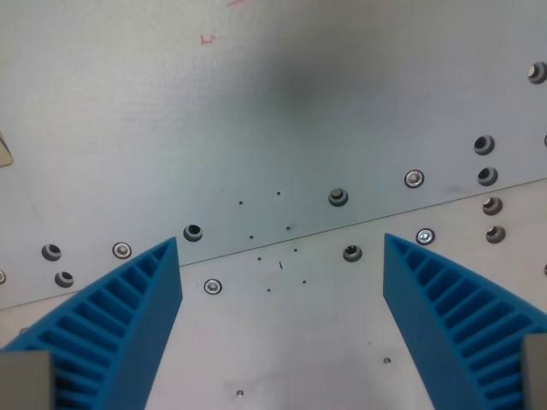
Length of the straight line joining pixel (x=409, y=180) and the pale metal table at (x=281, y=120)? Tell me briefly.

approx 12.9 centimetres

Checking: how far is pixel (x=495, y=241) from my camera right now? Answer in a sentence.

It's 49.3 centimetres away.

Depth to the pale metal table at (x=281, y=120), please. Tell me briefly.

Roughly 44.6 centimetres from the viewpoint.

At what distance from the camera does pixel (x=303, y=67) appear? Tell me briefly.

43.1 centimetres, roughly.

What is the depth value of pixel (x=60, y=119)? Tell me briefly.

Depth: 44.5 centimetres.

